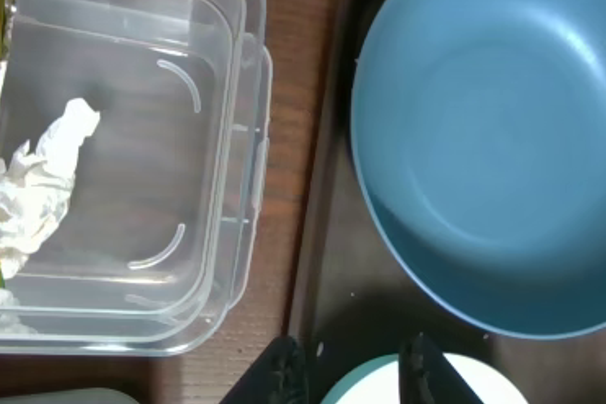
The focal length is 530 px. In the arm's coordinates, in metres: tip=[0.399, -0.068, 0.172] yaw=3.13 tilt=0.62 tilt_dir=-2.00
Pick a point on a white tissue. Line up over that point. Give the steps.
White tissue: at (26, 185)
Where the gripper would land: (244, 278)
Error right in the image: about -0.089 m
Error up in the image: about 0.041 m
Image right, in the arm's axes = (cos(yaw), sin(yaw)) = (cos(3.13), sin(3.13)) = (-1.000, 0.012)
Image up, in the arm's axes = (-sin(yaw), cos(yaw)) = (-0.012, -1.000)
Move = error right * image right + error up * image up = -0.089 * (-1.000, 0.012) + 0.041 * (-0.012, -1.000) = (0.089, -0.042) m
Goal = tip + move = (0.399, -0.068) + (0.089, -0.042) = (0.488, -0.110) m
Length of the move = sqrt(0.089^2 + (-0.042)^2) = 0.098 m
Lined up to begin with (within 0.02 m)? 0.098 >= 0.02, so no
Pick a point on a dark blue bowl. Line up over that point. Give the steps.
Dark blue bowl: at (531, 115)
Where the gripper would land: (244, 278)
Error right in the image: about 0.165 m
Error up in the image: about 0.094 m
Image right, in the arm's axes = (cos(yaw), sin(yaw)) = (cos(3.13), sin(3.13)) = (-1.000, 0.012)
Image up, in the arm's axes = (-sin(yaw), cos(yaw)) = (-0.012, -1.000)
Move = error right * image right + error up * image up = 0.165 * (-1.000, 0.012) + 0.094 * (-0.012, -1.000) = (-0.166, -0.092) m
Goal = tip + move = (0.399, -0.068) + (-0.166, -0.092) = (0.233, -0.160) m
Length of the move = sqrt((-0.166)^2 + (-0.092)^2) = 0.190 m
Lined up to begin with (within 0.02 m)? 0.190 >= 0.02, so no
